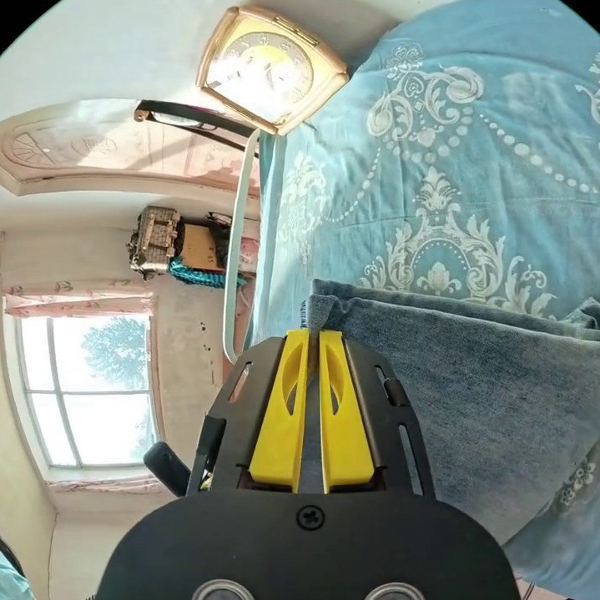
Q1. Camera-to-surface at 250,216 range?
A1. 240 cm

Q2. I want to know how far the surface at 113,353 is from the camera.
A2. 269 cm

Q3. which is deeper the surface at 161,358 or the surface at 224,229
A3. the surface at 161,358

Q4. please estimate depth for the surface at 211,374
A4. 333 cm

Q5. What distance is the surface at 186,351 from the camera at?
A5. 312 cm

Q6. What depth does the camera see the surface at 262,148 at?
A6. 92 cm

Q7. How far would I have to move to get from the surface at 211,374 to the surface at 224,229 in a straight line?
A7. 215 cm

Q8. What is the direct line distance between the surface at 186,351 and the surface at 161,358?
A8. 38 cm

